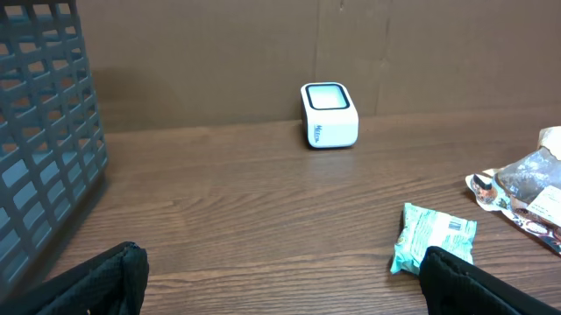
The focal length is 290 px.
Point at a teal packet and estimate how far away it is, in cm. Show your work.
Pixel: (433, 228)
Endpoints: (398, 238), (470, 251)
Size in pixels = √((470 − 398)² + (251 − 238)²) = 73 px
Actual size ≈ 7.3 cm
Distance = focal length × actual size ÷ size in pixels = 290 × 7.3 ÷ 73 = 29.0 cm
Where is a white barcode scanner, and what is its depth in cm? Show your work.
Pixel: (330, 116)
Endpoints: (302, 116), (357, 113)
Size in pixels = √((357 − 302)² + (116 − 113)²) = 55 px
Actual size ≈ 9.4 cm
Distance = focal length × actual size ÷ size in pixels = 290 × 9.4 ÷ 55 = 49.6 cm
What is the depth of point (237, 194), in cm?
40.2
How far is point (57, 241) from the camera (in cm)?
30.5
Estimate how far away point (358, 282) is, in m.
0.278
